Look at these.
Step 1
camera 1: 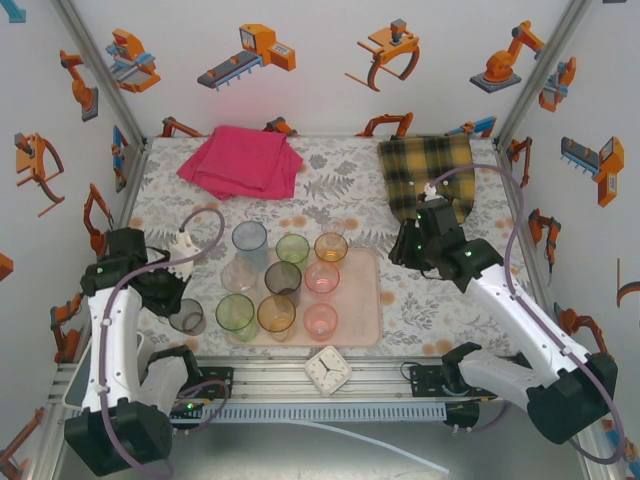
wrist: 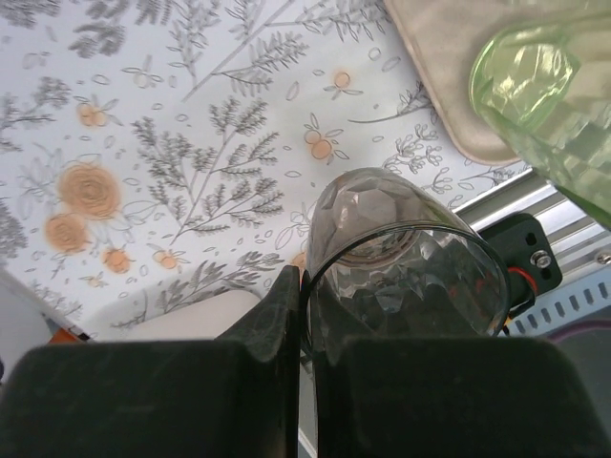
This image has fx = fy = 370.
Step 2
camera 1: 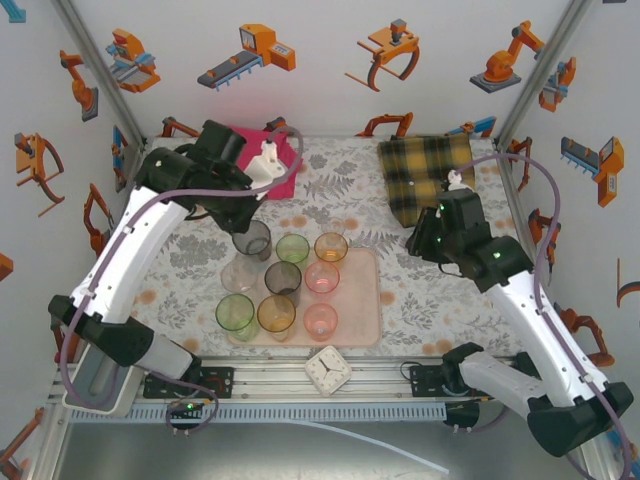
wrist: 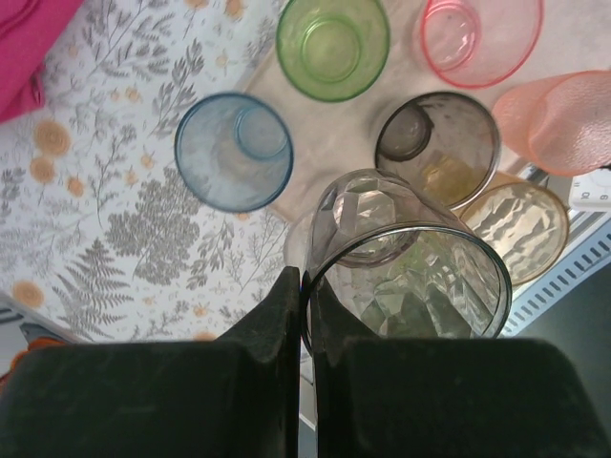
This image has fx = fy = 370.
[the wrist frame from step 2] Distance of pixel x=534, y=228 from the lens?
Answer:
26.7 centimeters
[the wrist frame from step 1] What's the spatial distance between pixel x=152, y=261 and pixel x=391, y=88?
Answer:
20.4 centimeters
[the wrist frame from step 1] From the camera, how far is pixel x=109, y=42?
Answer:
20.7 centimeters
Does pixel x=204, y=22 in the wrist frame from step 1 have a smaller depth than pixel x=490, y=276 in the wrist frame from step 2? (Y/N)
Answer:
N
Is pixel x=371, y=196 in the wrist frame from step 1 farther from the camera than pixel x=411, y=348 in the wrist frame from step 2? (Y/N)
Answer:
Y
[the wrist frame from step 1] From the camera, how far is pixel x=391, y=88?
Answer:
21.8 centimeters
